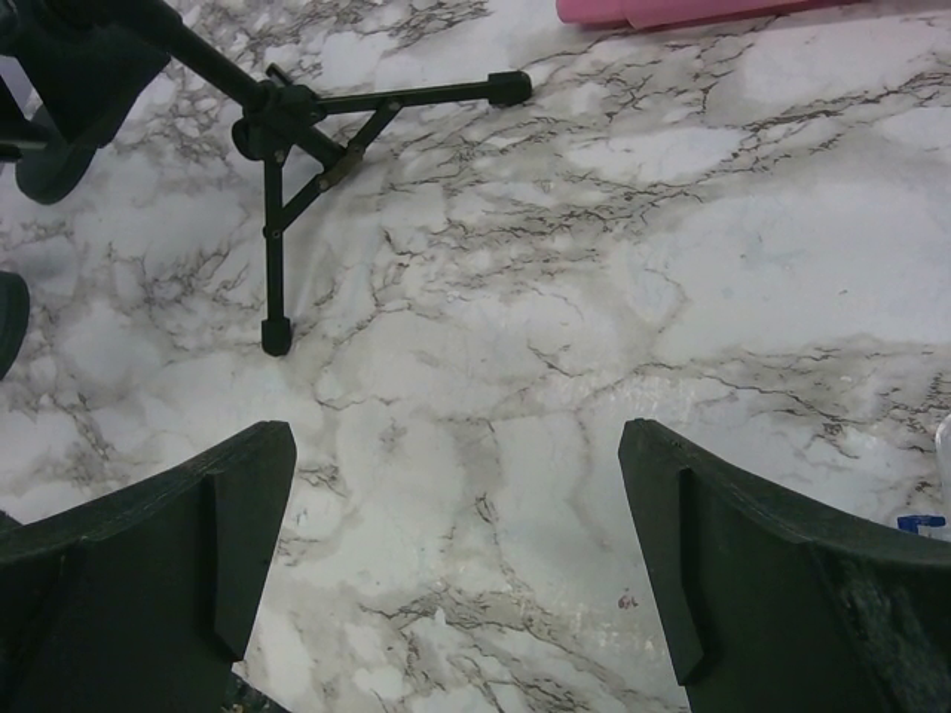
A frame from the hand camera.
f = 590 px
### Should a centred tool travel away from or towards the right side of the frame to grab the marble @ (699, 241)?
towards

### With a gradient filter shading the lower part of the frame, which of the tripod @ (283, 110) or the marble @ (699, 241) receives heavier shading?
the marble

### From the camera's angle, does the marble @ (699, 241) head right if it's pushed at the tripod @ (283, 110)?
no

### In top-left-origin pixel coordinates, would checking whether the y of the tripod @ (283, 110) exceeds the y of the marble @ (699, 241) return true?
no

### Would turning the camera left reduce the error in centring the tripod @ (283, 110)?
yes

